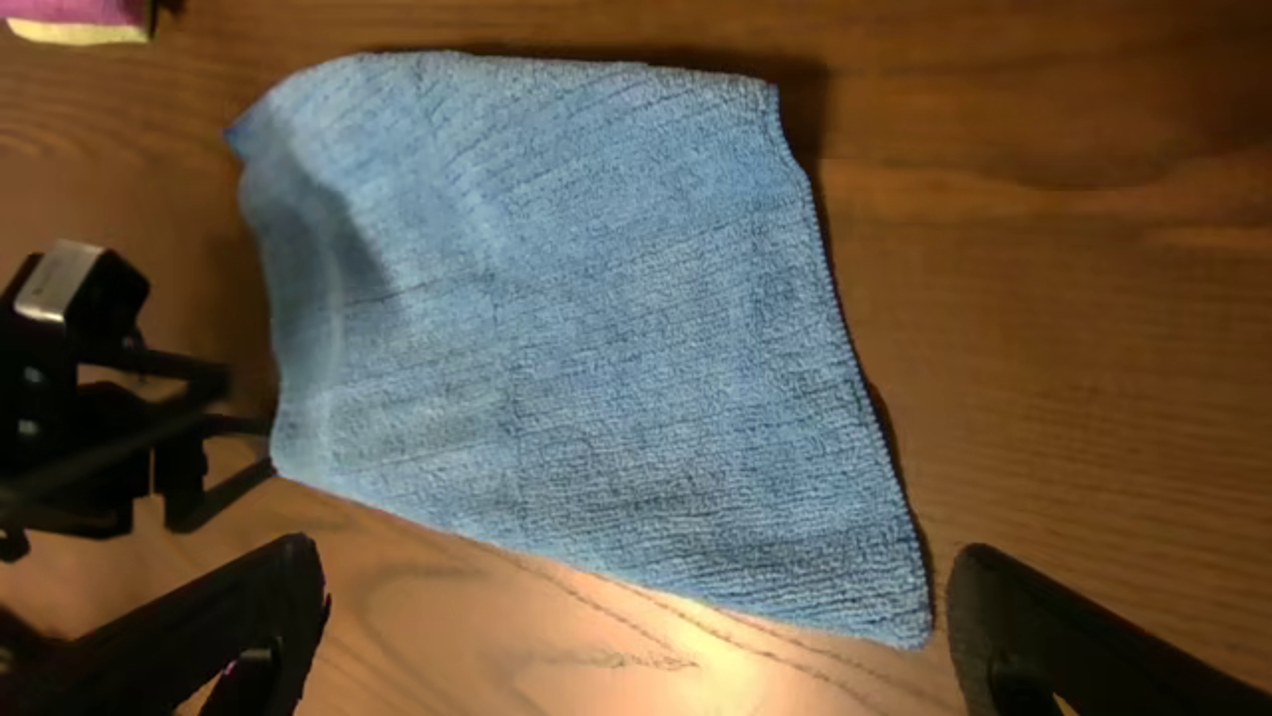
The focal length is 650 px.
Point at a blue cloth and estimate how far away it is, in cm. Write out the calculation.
Pixel: (567, 364)
Endpoints: (568, 564), (600, 64)
Apparent size = √((600 − 568)² + (564 − 64)²) = 501 px
Actual size ≈ 20.1 cm
Distance = focal length × actual size / apparent size = 650 × 20.1 / 501 = 26.1 cm
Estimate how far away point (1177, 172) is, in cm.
17.8
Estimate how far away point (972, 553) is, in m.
0.09
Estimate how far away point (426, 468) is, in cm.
30.9
